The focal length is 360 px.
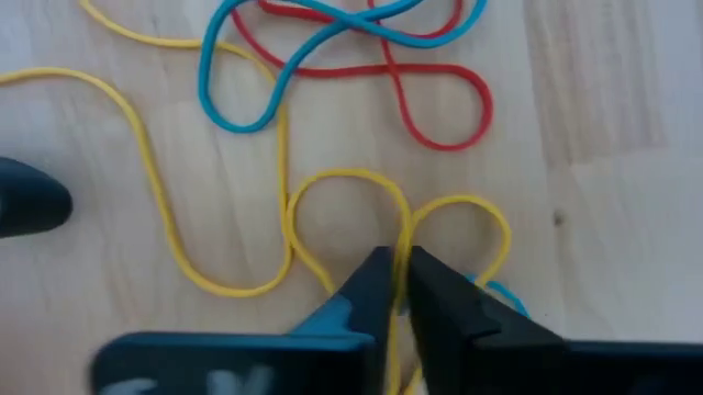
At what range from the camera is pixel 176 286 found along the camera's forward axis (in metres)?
0.103

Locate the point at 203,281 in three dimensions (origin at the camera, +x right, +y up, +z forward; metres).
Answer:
(-0.043, -0.023, 0.102)

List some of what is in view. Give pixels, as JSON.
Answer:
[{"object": "red rubber band", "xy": [439, 100]}, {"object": "long thin yellow rubber band", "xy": [221, 288]}, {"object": "blue rubber band", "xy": [204, 77]}]

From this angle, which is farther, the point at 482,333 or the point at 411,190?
the point at 411,190

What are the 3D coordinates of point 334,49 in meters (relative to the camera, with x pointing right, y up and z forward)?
(-0.005, 0.040, 0.093)

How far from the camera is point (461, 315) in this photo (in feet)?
0.212

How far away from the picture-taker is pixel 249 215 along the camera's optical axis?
0.100 m

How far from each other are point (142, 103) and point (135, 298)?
56mm

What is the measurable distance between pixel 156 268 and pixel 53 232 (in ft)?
0.104

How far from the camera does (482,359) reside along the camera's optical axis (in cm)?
5.3

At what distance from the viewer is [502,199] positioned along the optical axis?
0.319 ft

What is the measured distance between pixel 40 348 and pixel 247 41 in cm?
11.0

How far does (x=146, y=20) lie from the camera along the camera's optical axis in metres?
0.094

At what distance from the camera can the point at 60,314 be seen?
10.5 centimetres

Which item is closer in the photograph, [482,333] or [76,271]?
[482,333]

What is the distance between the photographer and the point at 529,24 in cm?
9.2

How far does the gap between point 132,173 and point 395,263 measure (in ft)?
0.256
